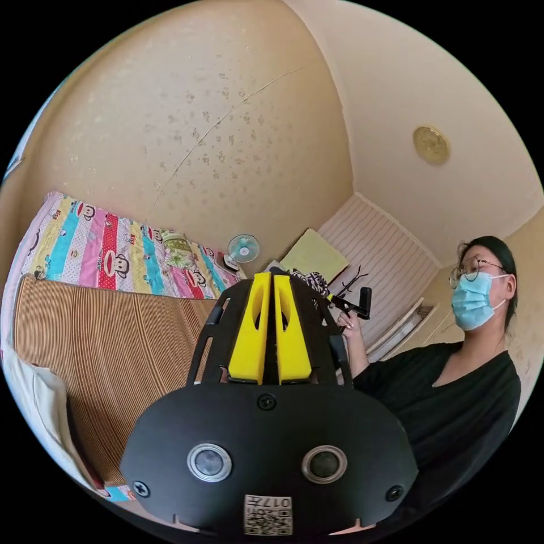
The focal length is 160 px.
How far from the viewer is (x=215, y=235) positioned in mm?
1727

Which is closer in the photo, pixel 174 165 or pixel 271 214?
pixel 174 165

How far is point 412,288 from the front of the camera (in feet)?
7.275

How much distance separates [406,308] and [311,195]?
2496 millimetres

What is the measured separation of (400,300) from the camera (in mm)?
2278

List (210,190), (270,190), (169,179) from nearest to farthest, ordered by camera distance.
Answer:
(169,179), (210,190), (270,190)

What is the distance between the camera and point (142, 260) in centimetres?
85.7

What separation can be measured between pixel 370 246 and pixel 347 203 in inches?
42.92

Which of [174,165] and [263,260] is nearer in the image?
[174,165]

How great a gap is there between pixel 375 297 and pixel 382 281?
30.8 centimetres

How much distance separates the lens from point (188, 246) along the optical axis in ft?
4.423

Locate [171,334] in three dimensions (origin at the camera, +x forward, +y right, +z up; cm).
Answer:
(69.4, -53.7, -29.1)

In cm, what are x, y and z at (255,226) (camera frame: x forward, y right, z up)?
(204.0, -25.4, 68.7)

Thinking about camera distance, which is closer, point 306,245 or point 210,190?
point 210,190

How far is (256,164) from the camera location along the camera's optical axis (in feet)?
4.524

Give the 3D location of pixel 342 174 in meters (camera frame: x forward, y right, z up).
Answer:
(2.299, 1.179, 1.816)

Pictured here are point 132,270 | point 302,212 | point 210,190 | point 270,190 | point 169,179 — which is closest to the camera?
point 132,270

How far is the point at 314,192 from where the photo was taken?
88.39 inches

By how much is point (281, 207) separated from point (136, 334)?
2099 mm

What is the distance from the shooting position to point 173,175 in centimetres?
97.6

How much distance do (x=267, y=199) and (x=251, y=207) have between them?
229 millimetres

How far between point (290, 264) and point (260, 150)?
6.299 ft

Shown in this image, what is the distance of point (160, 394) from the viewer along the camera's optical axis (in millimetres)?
423
